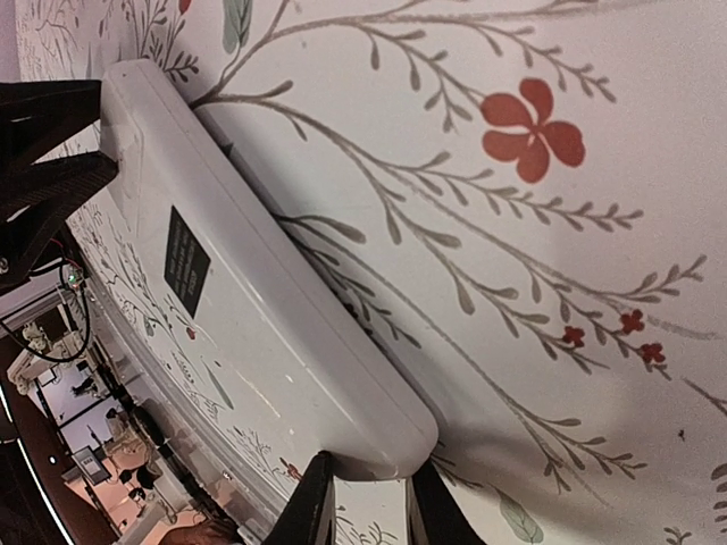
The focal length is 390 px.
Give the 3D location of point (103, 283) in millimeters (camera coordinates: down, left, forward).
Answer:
(12, 249, 311)

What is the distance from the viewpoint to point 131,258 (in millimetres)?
198

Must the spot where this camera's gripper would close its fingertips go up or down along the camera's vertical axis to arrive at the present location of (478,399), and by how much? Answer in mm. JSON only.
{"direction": "up", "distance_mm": 27}

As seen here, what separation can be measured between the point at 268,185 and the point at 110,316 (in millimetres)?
377

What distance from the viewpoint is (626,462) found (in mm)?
56

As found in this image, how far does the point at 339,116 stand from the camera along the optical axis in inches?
2.56

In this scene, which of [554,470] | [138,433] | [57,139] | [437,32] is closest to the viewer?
[437,32]

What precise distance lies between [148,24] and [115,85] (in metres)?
0.031

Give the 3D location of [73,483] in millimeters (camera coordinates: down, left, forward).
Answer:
(1962, 2694, 2486)

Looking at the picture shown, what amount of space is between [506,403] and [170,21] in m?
0.127

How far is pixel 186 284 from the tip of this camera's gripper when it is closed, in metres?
0.069

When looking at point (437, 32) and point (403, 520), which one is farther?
point (403, 520)

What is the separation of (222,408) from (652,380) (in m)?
0.209

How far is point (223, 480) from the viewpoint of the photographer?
0.347m

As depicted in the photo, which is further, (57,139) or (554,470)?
(57,139)

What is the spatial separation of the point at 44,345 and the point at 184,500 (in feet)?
2.349

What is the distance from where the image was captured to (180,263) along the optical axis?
0.093 m

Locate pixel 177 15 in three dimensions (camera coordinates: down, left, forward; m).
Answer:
(-0.069, 0.051, 0.080)

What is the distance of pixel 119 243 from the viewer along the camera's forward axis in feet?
0.667

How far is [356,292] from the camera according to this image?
0.082 metres

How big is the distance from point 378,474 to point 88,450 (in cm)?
378.9

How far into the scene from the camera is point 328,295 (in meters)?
0.080

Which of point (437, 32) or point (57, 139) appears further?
point (57, 139)

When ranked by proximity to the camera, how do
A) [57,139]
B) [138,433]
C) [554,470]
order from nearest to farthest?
1. [554,470]
2. [57,139]
3. [138,433]

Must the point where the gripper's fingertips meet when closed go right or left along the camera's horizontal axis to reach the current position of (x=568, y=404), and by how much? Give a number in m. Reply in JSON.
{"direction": "right", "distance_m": 0.035}

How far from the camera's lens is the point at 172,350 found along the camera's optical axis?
219 millimetres

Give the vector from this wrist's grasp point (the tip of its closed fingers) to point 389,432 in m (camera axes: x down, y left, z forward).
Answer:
(-0.020, -0.003, -0.020)
